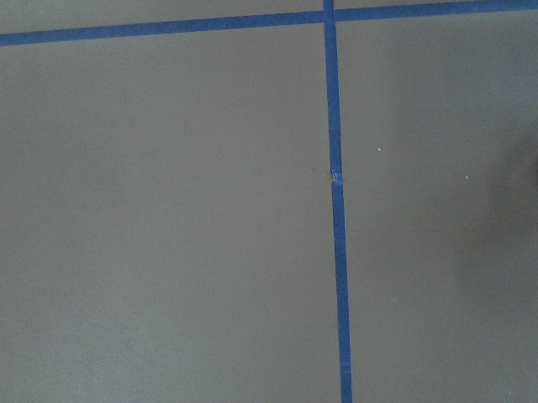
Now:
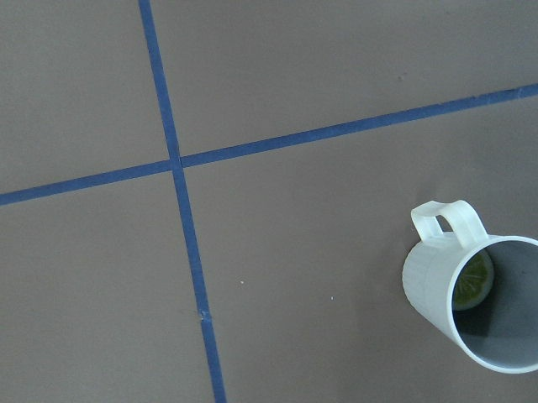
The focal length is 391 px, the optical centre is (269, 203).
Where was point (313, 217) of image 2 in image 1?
[462, 93]
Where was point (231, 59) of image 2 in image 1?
out of view
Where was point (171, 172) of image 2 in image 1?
[323, 24]
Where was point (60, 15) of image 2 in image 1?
out of view
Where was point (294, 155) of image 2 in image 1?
[454, 25]
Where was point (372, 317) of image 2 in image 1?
[503, 202]
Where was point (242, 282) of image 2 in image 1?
[379, 149]
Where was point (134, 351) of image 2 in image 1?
[261, 203]
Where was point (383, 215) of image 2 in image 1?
[533, 100]
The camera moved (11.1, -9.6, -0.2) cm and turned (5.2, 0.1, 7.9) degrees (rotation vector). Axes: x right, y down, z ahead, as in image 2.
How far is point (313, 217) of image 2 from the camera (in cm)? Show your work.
Match in image 1: (462, 93)
Lens distortion: small
With the camera's turn undone = (462, 93) rotated by (-5.2, -0.1, -7.9) degrees = (442, 106)
Shift in x = 442 − 313 = 129 px
Pixels from centre = 442 − 269 = 173 px
Depth = (focal length × move right − pixels from centre × move ahead) / shift = (391 × 11.1 − 173 × (-0.2)) / 129 = (4340.1 − (-34.6)) / 129 = 4374.7 / 129 = 33.9 cm
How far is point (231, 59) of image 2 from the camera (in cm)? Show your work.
Match in image 1: out of view, so can't triangulate
Estimated depth ≈ 34.1 cm
